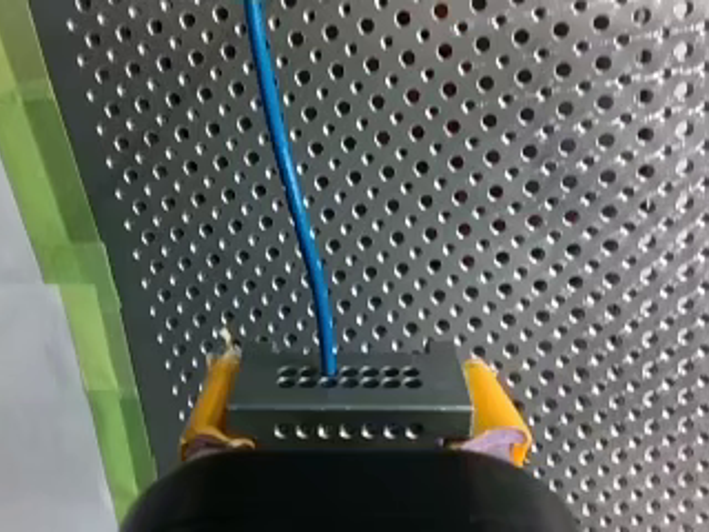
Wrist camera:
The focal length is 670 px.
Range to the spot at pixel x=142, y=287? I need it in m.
roughly 0.443 meters
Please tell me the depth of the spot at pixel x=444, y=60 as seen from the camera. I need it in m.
roughly 0.370 meters
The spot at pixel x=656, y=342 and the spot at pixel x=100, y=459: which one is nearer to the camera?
the spot at pixel x=656, y=342
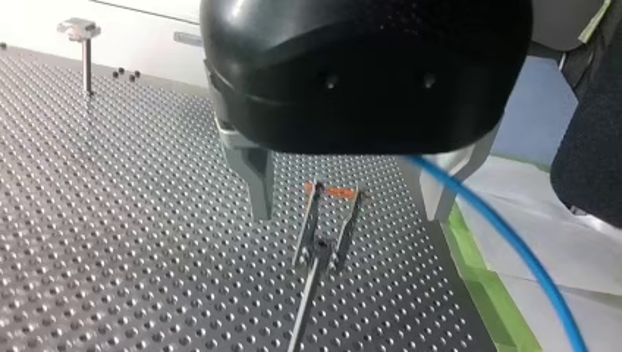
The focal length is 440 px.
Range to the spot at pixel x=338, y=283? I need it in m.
roughly 0.443 meters
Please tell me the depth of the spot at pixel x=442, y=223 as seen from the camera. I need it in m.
roughly 0.600 meters
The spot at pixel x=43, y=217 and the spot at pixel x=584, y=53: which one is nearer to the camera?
the spot at pixel x=43, y=217
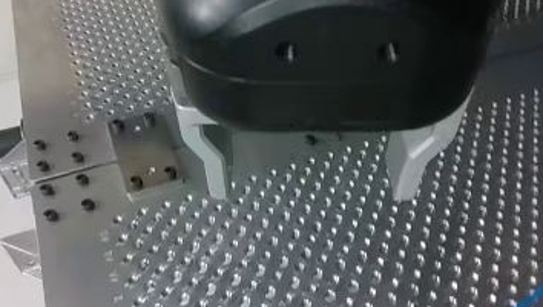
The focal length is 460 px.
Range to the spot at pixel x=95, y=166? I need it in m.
roughly 0.431 meters
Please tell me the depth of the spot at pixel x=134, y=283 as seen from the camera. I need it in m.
roughly 0.352 meters
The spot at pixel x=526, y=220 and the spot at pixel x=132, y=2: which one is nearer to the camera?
the spot at pixel x=526, y=220
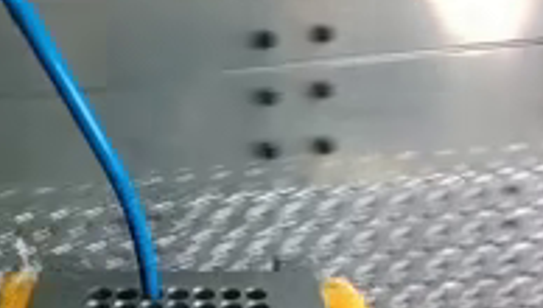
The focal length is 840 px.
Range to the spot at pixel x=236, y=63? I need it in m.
roughly 0.455 meters
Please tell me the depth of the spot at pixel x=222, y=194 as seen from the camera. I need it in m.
roughly 0.469 meters
